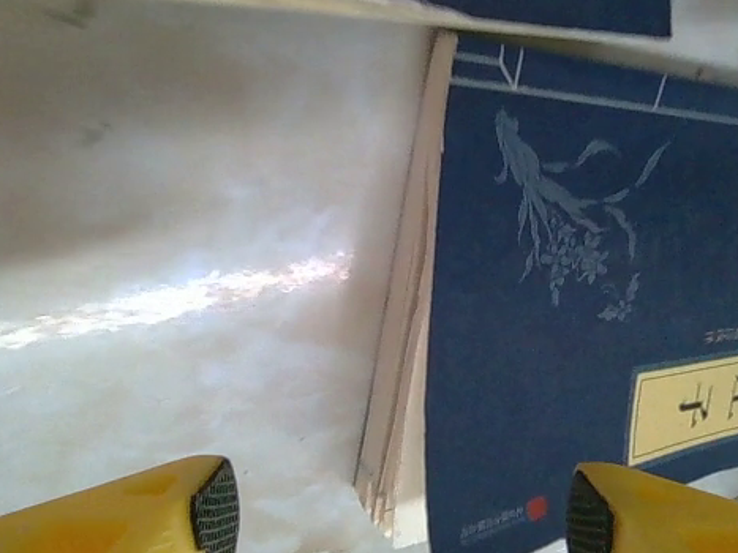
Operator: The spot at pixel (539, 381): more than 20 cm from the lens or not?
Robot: no
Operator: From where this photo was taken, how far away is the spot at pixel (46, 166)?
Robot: 11.5 cm
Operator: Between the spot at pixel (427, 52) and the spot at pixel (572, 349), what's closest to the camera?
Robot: the spot at pixel (427, 52)
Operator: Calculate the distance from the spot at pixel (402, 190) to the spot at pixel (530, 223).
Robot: 3.5 cm
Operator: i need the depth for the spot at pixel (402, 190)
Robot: 15.0 cm
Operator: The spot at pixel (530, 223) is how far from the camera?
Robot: 15.7 cm
